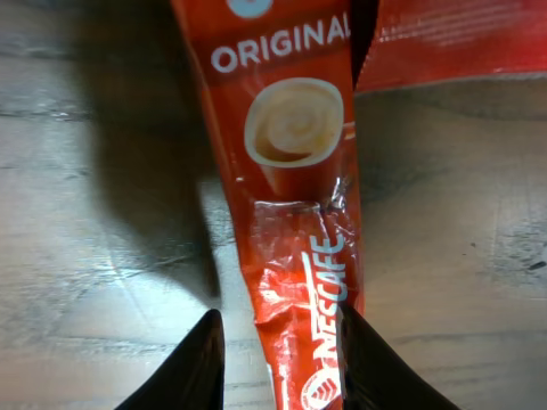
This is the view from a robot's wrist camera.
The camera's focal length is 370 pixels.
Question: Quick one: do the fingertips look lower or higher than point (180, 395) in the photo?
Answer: Higher.

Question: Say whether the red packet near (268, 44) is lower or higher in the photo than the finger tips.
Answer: Higher.

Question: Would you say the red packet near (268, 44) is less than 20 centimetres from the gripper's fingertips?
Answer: Yes.

